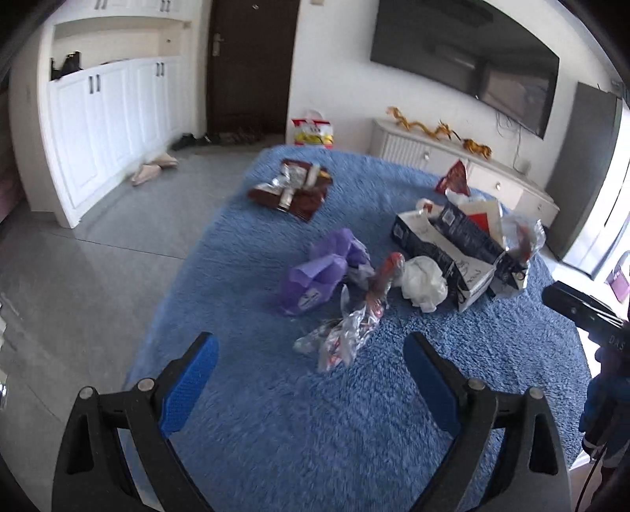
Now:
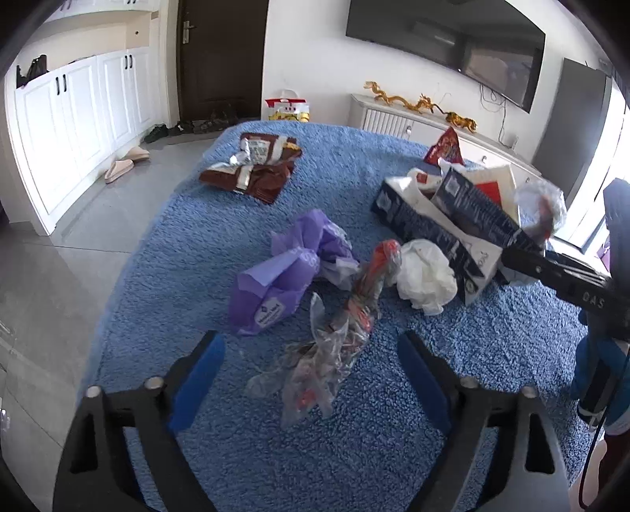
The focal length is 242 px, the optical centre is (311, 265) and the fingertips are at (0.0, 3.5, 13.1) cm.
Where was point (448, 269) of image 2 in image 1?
[441, 278]
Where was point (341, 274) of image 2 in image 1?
[361, 276]
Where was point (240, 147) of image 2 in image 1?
[280, 171]
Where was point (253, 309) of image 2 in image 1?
[298, 295]
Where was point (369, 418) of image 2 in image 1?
[376, 380]
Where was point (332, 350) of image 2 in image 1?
[354, 324]
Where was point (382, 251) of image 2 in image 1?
[391, 260]
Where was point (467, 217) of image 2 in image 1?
[459, 242]
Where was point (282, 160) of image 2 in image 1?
[317, 187]
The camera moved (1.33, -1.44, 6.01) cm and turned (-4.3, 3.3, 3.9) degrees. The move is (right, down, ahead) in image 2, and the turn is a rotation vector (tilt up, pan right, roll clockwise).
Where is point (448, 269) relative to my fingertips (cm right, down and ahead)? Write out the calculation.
In image 1: (441, 278)
Lens distortion: noticeable, but triangulation still works here
With the camera's turn undone = (441, 278) rotated by (4.3, -3.3, -3.9) degrees = (424, 252)
Disparity in x = 424 − 448 = -24 px
Pixels from centre = 424 − 311 = 113 px
Depth = (focal length × move right − pixels from centre × move ahead) / disparity = (242 × 1.33 − 113 × 6.01) / (-24) = (321.86 − 679.13) / (-24) = -357.27 / (-24) = 14.9 cm
Right of the camera ≈ 9.5 cm
Down from the camera ≈ 0.3 cm
From the fingertips = (right, down, depth) − fingertips = (9.5, 0.3, 14.9) − (0.0, 3.5, 13.1) = (9.5, -3.2, 1.8) cm
If I closed now, would that point be between the fingertips? no
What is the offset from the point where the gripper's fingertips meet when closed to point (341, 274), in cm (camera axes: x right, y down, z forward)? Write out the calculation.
In image 1: (361, 276)
Lens distortion: small
With the camera's turn undone = (361, 276) rotated by (4.3, -3.3, -3.9) degrees = (347, 255)
Disparity in y = 255 − 274 = -19 px
Pixels from centre = 255 − 265 = -10 px
Depth = (focal length × move down − pixels from centre × move ahead) / disparity = (242 × (-1.44) − (-10) × 6.01) / (-19) = (-348.48 − (-60.1)) / (-19) = -288.38 / (-19) = 15.2 cm
Right of the camera = (x − centre x) × depth / focal length = (341 − 311) × 15.2 / 242 = 1.9 cm
Down from the camera = (y − centre y) × depth / focal length = (274 − 265) × 15.2 / 242 = 0.6 cm
From the fingertips = (right, down, depth) − fingertips = (1.9, 0.6, 15.2) − (0.0, 3.5, 13.1) = (1.9, -2.9, 2.1) cm
If I closed now, would that point be between the fingertips? no
